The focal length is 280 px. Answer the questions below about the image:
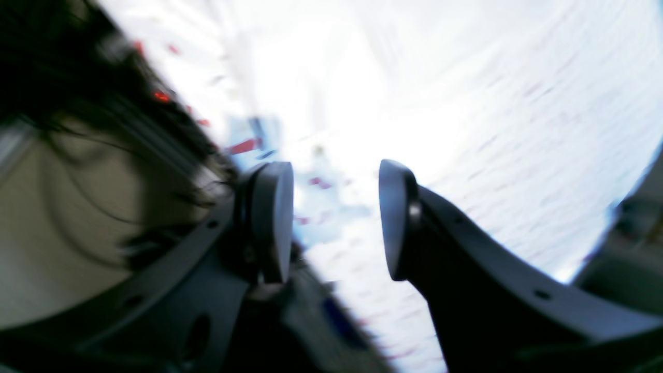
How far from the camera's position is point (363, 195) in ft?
0.893

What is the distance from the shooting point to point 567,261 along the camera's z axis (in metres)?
0.437

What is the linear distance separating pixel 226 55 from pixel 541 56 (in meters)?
0.346

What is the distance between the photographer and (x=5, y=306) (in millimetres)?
751

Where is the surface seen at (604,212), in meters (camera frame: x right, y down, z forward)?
(0.429, 0.040, 0.443)

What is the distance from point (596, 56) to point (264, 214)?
498 millimetres

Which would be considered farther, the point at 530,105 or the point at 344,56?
the point at 530,105

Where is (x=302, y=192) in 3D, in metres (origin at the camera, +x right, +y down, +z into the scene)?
(-0.027, 0.005, 0.247)

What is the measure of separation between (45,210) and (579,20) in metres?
1.176

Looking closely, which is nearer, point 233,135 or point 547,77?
point 233,135

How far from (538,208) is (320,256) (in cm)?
31.3

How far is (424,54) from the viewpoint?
263mm

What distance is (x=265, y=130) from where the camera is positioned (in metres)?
0.225

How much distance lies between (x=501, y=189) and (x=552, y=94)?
13.5cm

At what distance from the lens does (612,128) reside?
0.415 m

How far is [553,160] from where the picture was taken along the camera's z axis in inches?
14.72

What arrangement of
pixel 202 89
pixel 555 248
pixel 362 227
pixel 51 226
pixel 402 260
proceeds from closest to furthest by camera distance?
pixel 402 260
pixel 202 89
pixel 362 227
pixel 555 248
pixel 51 226

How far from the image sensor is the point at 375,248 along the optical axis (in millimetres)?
288

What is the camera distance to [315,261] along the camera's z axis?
0.264 metres

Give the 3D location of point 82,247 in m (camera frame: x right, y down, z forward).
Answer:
(-0.714, 0.173, 0.801)

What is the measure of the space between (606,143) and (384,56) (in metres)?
0.400

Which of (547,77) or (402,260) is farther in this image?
(547,77)

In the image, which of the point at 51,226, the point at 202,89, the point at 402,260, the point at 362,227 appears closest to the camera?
the point at 402,260
